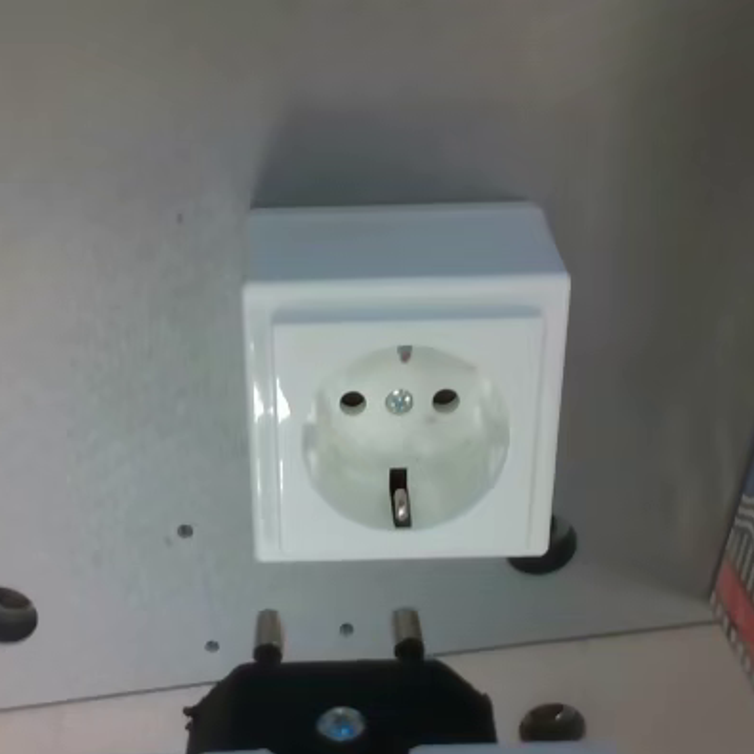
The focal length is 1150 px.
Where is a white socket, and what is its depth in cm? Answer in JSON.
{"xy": [407, 325], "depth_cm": 21.1}
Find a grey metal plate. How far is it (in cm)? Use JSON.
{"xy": [25, 420], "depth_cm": 27.6}
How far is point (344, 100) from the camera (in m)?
0.242
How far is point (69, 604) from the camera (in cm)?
30.2
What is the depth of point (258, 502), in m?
0.231
